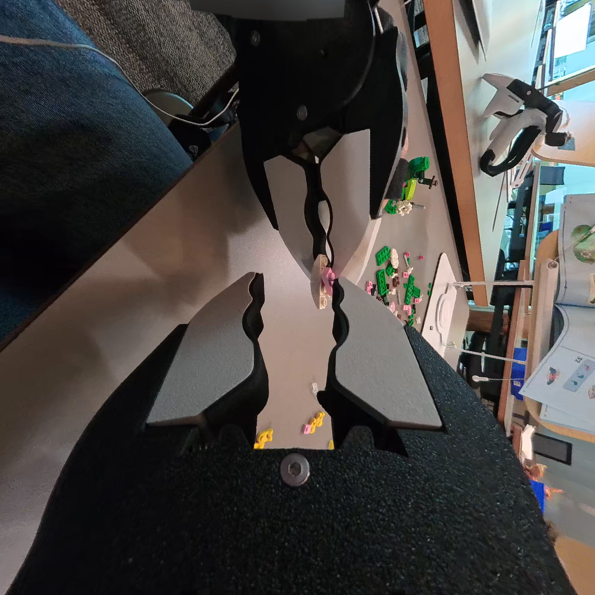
Determine the additional camera distance of point <98, 385> over point <174, 418>. Report lengths in centimeters. Answer in a sentence.
=> The difference in camera distance, point <98, 385> minus point <174, 418>, is 6.6 centimetres.
Range to point <323, 438> in centimeters? Answer in a sentence.
=> As far as I can tell, point <323, 438> is 27.1 centimetres from the camera.
What is the distance between the camera and point <520, 234> in centimeters? Tell me briefly.
=> The depth of point <520, 234> is 205.8 centimetres.
What's the camera depth reading for point <446, 163> in centimeters? Answer in a sentence.
=> In this image, the depth of point <446, 163> is roughly 51.8 centimetres.
Tell me if point <122, 386> is beyond 20 centimetres from the camera.
=> no
Please tell me the depth of point <409, 355> as seen from the camera. Report lengths in centimeters. Tell me briefly.
=> Point <409, 355> sits 8.0 centimetres from the camera.
